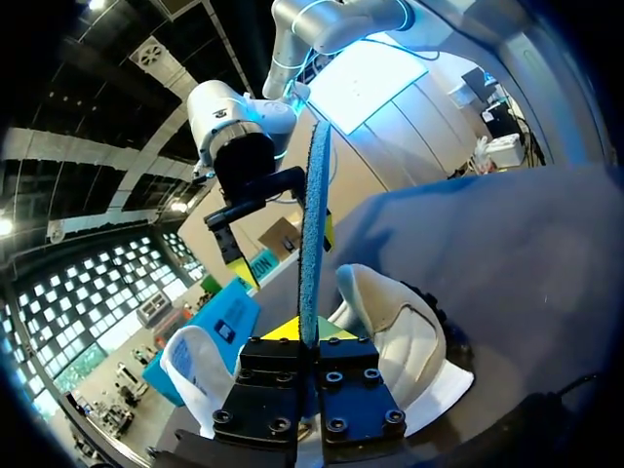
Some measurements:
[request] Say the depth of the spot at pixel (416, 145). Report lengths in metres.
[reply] roughly 1.94 metres
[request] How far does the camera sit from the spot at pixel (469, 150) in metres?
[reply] roughly 1.91 metres
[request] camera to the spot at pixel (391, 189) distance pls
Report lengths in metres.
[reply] roughly 2.07 metres
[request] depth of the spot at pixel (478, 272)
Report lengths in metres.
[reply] roughly 0.16 metres
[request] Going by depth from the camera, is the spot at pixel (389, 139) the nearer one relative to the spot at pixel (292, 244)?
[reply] no
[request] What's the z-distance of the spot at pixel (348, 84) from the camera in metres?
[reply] roughly 1.48 metres
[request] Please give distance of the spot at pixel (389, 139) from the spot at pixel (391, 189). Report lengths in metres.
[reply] roughly 0.56 metres
